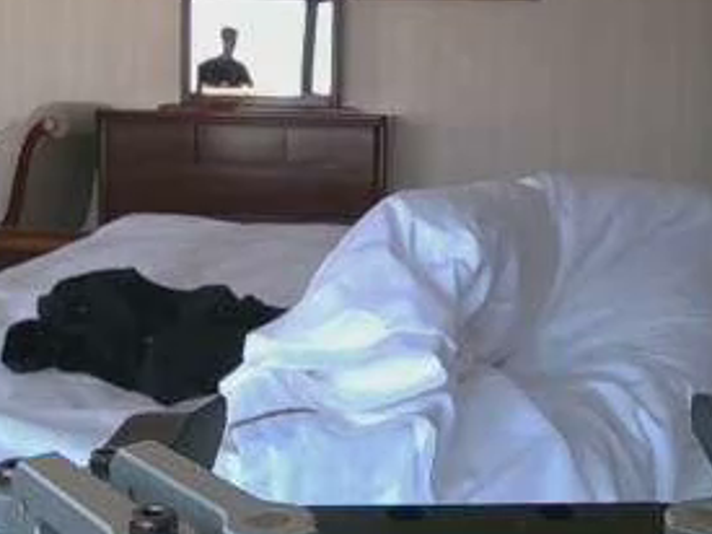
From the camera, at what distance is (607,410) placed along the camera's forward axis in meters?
0.953

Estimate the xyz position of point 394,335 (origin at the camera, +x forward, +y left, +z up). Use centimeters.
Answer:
(79.4, -3.0, -5.2)

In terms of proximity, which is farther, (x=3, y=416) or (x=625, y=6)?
(x=625, y=6)

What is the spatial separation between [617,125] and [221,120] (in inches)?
66.27

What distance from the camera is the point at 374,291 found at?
82.1 centimetres

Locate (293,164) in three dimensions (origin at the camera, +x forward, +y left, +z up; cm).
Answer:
(399.3, 24.1, 40.4)

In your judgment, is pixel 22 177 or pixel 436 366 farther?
pixel 22 177

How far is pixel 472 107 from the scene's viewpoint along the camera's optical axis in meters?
4.365

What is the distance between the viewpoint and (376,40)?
4358 mm

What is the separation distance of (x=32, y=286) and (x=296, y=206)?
2.397 metres

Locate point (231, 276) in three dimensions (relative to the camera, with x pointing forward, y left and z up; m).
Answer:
(1.758, 0.210, -0.013)

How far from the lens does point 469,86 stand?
14.278ft

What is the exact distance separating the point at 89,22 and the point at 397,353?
13.180 feet

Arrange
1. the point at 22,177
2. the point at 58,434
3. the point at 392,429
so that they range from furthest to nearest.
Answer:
the point at 22,177, the point at 58,434, the point at 392,429

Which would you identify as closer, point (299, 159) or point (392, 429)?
point (392, 429)

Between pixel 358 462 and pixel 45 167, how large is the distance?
11.211 ft

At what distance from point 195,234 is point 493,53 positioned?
96.51 inches

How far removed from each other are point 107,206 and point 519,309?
3238 mm

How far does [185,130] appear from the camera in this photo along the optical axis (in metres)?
4.010

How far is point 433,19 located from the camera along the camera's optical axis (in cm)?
432.3

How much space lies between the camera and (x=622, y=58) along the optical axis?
427.3 cm

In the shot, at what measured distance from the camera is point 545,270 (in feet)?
3.717

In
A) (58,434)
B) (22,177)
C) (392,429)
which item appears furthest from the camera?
(22,177)
